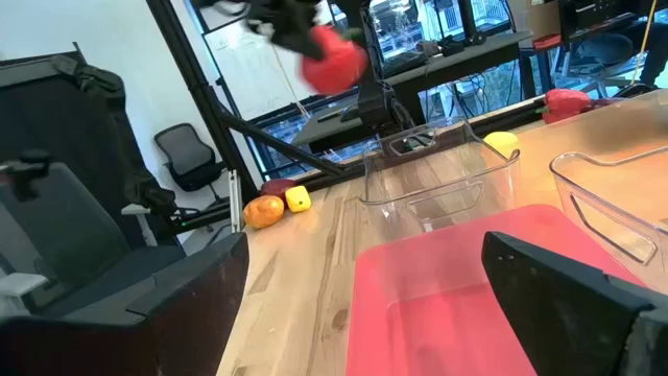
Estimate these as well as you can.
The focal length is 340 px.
which nearer the point at column 285, row 238 or the point at column 125, row 41: the point at column 285, row 238
camera range to the point at column 457, row 359: 10.6 inches
the point at column 188, row 48 depth: 27.4 inches
the point at column 233, row 316 camera distance: 3.7 inches
the point at column 469, row 342 range from camera: 11.1 inches
the point at column 328, row 274 distance from viewpoint: 17.8 inches
